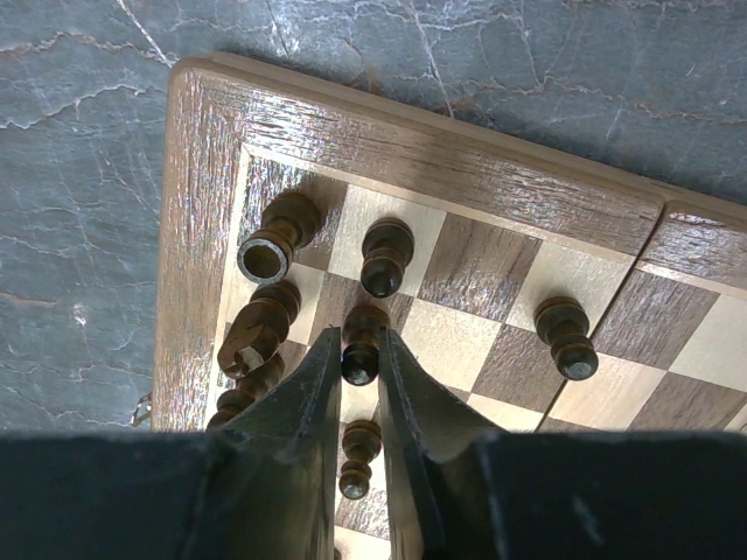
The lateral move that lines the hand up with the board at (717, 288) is 10.7 centimetres right.
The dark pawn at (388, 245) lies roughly 3.0 centimetres from the fingertips.
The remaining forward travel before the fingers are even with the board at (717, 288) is 1.1 centimetres.
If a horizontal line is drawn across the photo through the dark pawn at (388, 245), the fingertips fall below it.
